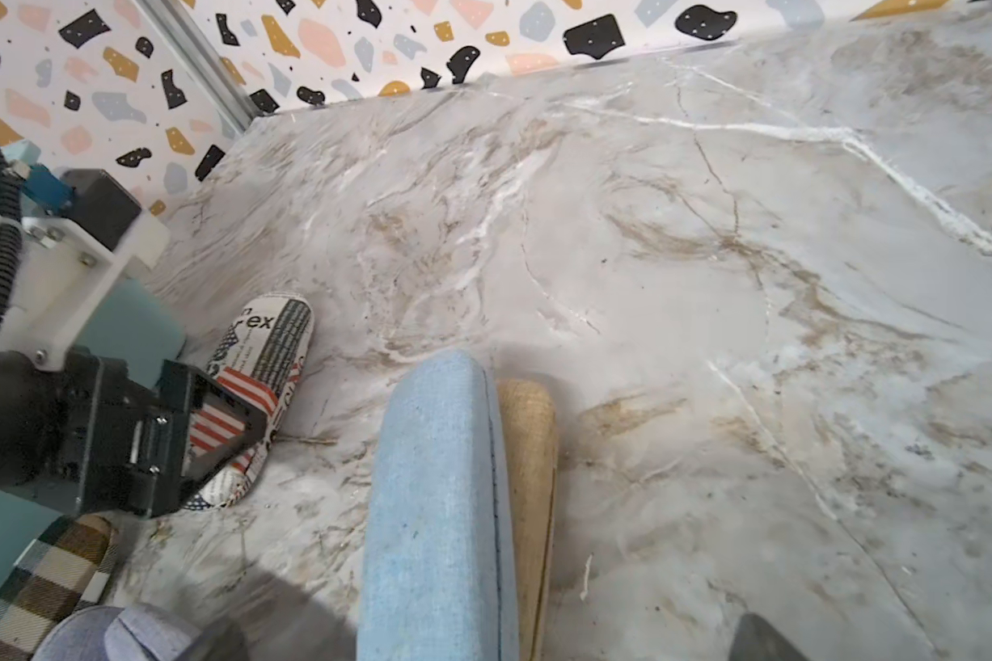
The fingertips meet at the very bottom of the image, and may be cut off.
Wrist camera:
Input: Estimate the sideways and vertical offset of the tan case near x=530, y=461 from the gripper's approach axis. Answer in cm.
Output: right 1.7, down 7.1
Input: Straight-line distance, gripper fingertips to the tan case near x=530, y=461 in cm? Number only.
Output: 15.5
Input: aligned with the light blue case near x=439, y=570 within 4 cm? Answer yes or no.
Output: no
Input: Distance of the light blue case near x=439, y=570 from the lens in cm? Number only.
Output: 19.6
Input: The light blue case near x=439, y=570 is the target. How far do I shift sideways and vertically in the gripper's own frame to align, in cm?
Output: left 1.9, down 7.0
